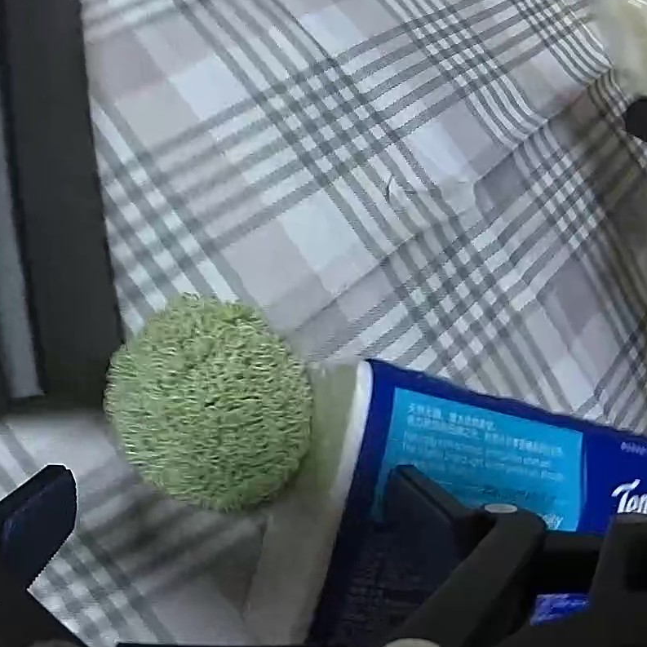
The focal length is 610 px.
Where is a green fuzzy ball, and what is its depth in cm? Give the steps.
Position in the image: (207, 402)
Endpoints: (141, 329), (284, 489)
Size in the image = √((284 − 141)² + (489 − 329)²) = 215 px
Physical size ≈ 6.1 cm
Depth = focal length × physical size / size in the image = 610 × 6.1 / 215 = 17.3 cm
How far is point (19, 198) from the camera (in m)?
0.14
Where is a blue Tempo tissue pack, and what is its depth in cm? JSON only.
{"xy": [499, 455], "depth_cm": 16.1}
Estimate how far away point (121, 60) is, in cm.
21.8
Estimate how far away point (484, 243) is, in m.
0.24
